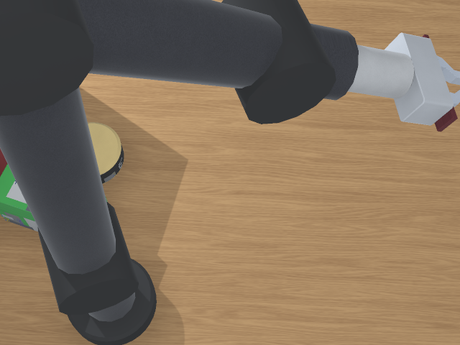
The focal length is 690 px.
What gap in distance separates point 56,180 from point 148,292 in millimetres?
375

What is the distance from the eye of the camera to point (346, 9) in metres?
1.083

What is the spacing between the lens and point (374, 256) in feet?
2.954

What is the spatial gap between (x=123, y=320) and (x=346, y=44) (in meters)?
0.434

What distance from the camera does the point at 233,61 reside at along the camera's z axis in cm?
51.1

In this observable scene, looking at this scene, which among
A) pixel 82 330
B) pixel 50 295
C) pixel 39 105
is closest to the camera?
pixel 39 105

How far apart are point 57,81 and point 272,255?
56.5 cm

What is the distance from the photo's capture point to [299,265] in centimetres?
89.6

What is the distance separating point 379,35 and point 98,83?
0.433 m

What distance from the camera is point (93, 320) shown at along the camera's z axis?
2.721ft

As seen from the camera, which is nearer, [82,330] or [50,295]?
[82,330]

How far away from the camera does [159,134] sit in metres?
0.985

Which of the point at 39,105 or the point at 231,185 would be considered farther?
the point at 231,185

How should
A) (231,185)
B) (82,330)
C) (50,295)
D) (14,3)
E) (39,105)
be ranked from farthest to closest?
(231,185), (50,295), (82,330), (39,105), (14,3)

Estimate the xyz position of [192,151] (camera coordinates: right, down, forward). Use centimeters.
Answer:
(-5.2, -3.0, 97.2)

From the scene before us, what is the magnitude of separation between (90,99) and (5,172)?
19.0 centimetres

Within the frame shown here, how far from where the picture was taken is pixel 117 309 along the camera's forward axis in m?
0.798

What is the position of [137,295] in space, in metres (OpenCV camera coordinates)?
(-0.113, 0.150, 0.843)

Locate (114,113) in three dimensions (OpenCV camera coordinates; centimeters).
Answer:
(-16.7, -8.6, 100.1)

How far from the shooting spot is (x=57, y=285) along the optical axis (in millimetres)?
683

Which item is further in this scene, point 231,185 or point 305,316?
point 231,185

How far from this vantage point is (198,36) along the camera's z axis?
0.470m

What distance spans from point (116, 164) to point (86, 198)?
0.390m
